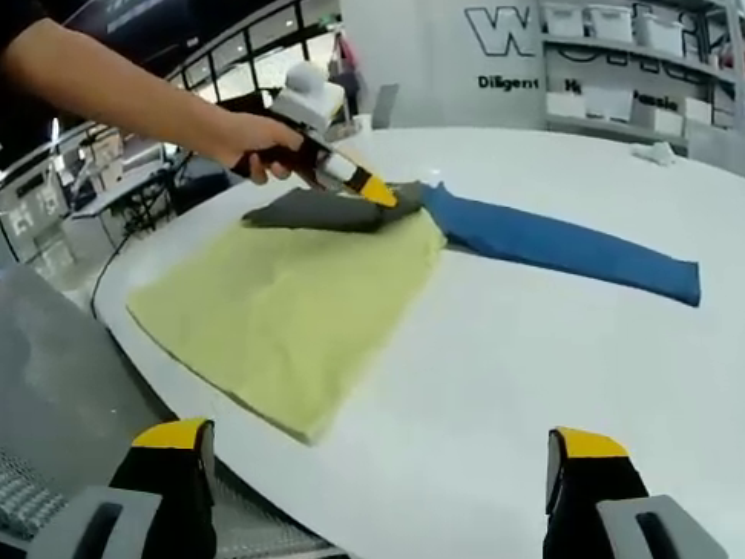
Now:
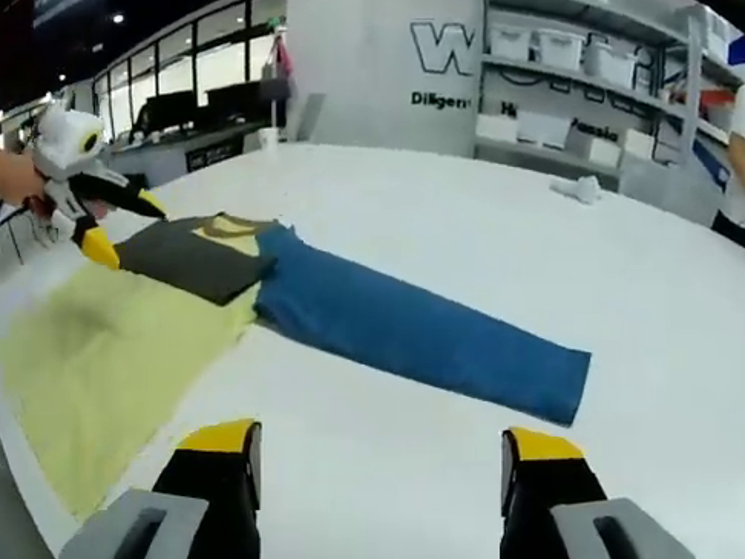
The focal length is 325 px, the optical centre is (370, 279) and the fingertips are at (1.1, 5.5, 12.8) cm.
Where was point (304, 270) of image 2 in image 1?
[471, 212]
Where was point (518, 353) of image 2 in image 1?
[652, 262]
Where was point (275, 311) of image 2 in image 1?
[464, 237]
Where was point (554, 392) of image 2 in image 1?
[680, 285]
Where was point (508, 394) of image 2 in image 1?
[654, 285]
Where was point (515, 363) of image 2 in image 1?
[653, 267]
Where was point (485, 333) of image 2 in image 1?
[628, 250]
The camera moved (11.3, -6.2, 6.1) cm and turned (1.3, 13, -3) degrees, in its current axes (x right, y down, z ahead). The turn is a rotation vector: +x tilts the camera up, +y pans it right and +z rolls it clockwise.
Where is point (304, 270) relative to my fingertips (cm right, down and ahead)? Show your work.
Same point in image 1: (471, 212)
Lens distortion: too large to triangulate
Depth: about 35.8 cm
Right of the camera: about -7.4 cm
Down from the camera: about -1.1 cm
Offset = (right, down, depth) - fingertips = (-7.4, -1.1, 35.8) - (1.1, 5.5, 12.8) = (-8.5, -6.6, 23.0) cm
Between the fingers? no
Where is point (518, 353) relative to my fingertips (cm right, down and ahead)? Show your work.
Same point in image 1: (652, 262)
Lens distortion: too large to triangulate
Depth: about 25.1 cm
Right of the camera: about 12.6 cm
Down from the camera: about 6.2 cm
Offset = (right, down, depth) - fingertips = (12.6, 6.2, 25.1) - (1.1, 5.5, 12.8) = (11.5, 0.7, 12.3) cm
Between the fingers? no
